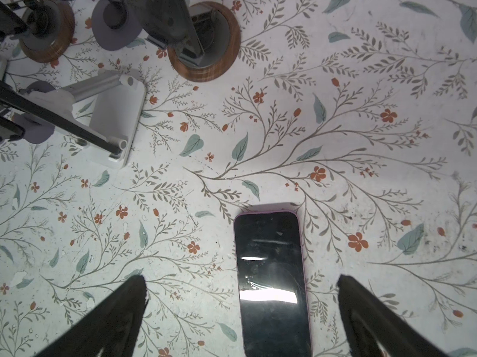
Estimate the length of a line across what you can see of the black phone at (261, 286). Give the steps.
Actual size ≈ 6.9 cm
Endpoints: (238, 288), (304, 283)
Size in the image = √((304 - 238)² + (288 - 283)²) = 66 px
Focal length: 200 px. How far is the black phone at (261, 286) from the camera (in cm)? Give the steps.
Depth = focal length × actual size / size in the image = 200 × 6.9 / 66 = 20.9 cm
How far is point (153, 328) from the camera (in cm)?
23.7
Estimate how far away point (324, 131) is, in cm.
21.9
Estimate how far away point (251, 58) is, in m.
0.239
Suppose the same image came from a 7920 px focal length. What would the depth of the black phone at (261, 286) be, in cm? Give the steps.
Depth = focal length × actual size / size in the image = 7920 × 6.9 / 66 = 828.0 cm
